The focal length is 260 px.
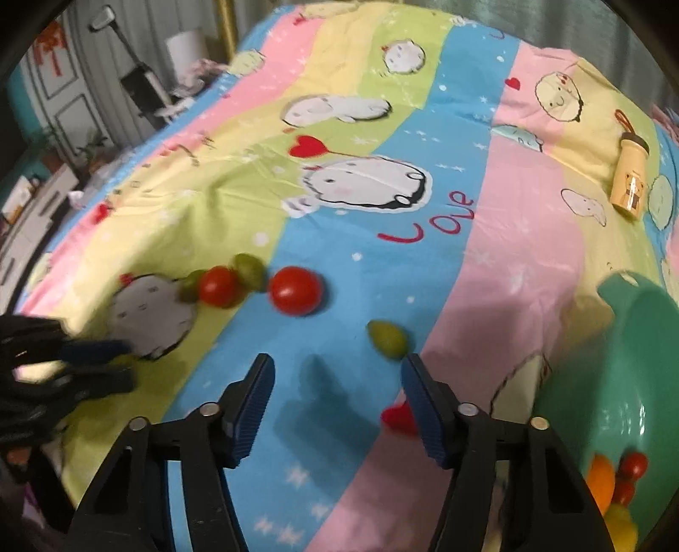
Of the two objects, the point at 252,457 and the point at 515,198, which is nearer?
the point at 252,457

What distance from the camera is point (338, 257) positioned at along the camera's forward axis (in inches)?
6.59

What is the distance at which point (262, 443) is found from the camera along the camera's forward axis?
0.126 meters

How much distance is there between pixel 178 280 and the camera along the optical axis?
0.179 metres

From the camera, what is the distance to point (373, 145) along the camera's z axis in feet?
0.856

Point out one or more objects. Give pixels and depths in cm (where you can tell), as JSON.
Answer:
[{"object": "teal bowl", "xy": [627, 361]}, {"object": "yellow bottle", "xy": [631, 178]}, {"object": "small green fruit", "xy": [388, 337], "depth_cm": 14.4}]

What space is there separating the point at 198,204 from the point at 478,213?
0.233 m

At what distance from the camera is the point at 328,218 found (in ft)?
0.559

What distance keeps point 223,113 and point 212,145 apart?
0.380 ft

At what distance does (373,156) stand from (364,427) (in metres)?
0.241

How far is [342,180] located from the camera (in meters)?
0.205

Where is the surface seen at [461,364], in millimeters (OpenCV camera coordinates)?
(69, 41, 130)

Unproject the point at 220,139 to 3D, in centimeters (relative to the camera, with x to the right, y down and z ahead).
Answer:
(-16.6, -21.5, 30.2)

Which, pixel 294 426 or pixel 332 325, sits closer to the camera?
pixel 294 426

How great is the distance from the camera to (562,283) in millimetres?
134

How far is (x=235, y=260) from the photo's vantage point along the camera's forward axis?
178 millimetres

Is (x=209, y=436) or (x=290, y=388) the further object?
(x=290, y=388)
